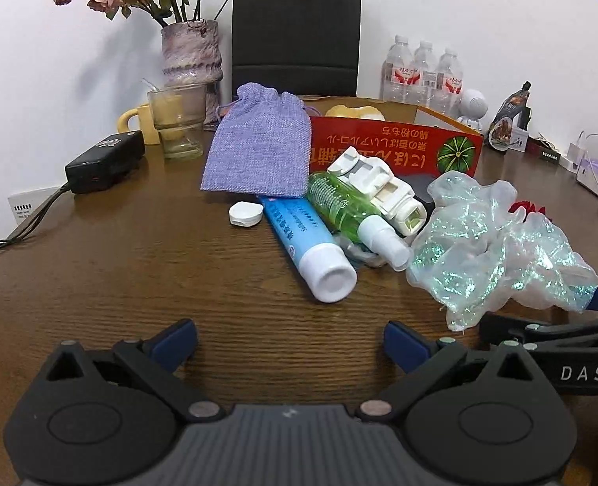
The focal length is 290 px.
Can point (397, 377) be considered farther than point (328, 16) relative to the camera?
No

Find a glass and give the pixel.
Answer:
[177,121]

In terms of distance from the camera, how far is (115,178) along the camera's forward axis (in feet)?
1.053

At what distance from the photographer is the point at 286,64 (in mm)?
505

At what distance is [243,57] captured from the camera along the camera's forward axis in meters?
0.492

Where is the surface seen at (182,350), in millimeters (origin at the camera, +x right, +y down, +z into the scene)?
(-52, 48, 118)

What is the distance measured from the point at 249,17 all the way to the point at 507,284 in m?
0.597

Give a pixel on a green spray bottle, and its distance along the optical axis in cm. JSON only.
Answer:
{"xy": [348, 207], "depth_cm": 21.3}

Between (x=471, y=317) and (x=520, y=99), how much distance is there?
648 mm

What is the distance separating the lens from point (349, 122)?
0.298m

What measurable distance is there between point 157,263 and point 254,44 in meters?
0.493

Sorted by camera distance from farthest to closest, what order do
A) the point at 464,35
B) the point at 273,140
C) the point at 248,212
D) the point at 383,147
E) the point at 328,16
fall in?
the point at 464,35, the point at 328,16, the point at 383,147, the point at 273,140, the point at 248,212

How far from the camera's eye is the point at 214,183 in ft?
0.836

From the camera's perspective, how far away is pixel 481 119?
2.097ft

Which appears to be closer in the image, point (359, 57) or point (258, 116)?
point (258, 116)

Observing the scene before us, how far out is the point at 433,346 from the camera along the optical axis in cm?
9.7

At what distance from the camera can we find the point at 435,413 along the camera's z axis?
0.173 feet

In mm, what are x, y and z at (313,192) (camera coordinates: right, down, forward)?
(12, -44, 251)

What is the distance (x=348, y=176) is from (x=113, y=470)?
0.778ft
